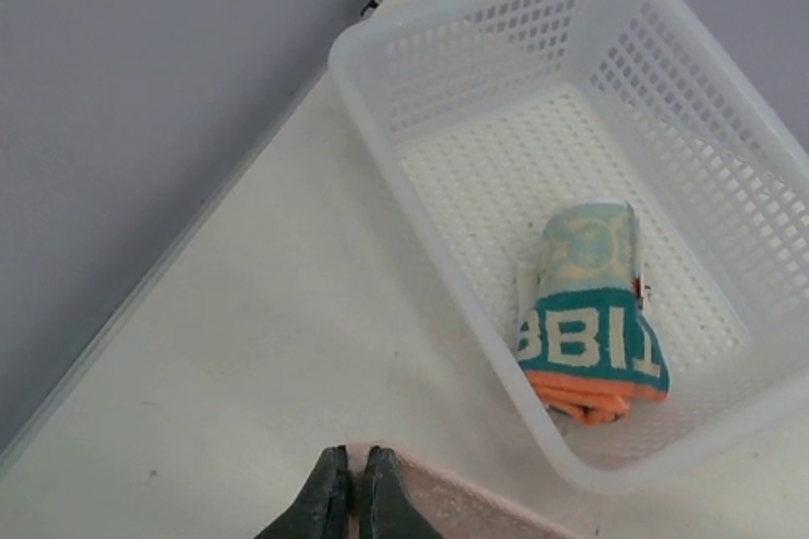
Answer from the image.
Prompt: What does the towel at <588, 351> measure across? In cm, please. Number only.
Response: 7.9

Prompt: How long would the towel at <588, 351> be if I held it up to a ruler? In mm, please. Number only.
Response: 142

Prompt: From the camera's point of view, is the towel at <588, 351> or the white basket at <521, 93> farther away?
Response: white basket

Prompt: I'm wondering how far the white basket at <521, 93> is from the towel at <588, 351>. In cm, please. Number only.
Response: 25.6

